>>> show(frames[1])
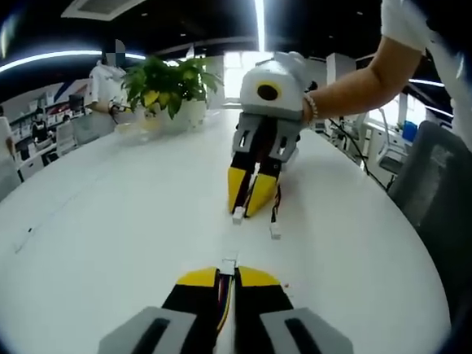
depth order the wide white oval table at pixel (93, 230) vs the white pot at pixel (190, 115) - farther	the white pot
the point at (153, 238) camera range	15 centimetres
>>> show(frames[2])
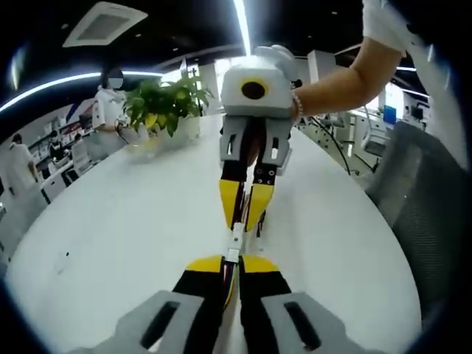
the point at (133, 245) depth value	19 centimetres
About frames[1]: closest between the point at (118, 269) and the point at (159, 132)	the point at (118, 269)
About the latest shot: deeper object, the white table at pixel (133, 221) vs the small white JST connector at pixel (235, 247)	the white table
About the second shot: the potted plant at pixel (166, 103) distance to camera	48 centimetres
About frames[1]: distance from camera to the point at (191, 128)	61 centimetres
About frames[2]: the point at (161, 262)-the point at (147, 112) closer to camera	the point at (161, 262)
